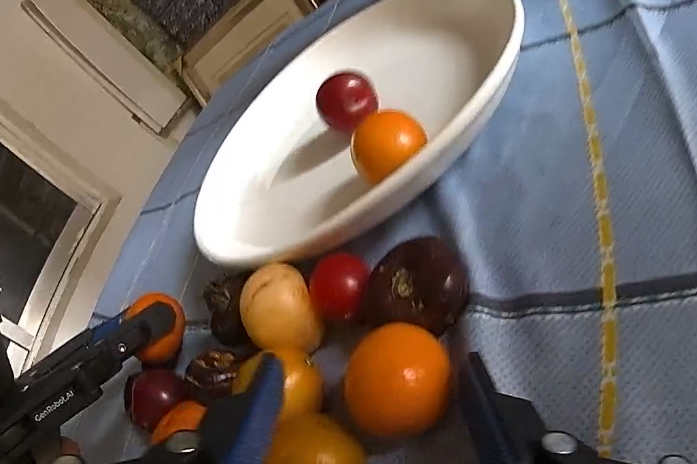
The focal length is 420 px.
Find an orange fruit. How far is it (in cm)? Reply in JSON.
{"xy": [398, 380], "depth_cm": 11.9}
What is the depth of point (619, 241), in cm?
12.6
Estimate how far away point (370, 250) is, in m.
0.20
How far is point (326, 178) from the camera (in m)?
0.25
